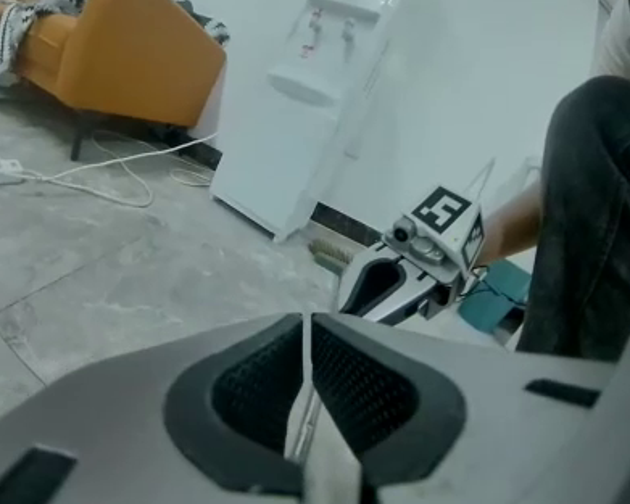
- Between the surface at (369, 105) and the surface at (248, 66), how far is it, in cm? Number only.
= 57.7
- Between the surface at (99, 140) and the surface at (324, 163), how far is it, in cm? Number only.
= 82.6
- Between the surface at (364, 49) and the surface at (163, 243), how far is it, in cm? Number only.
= 72.0
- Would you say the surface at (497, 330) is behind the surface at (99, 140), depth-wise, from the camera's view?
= yes
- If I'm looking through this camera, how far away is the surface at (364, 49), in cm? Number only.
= 51.8
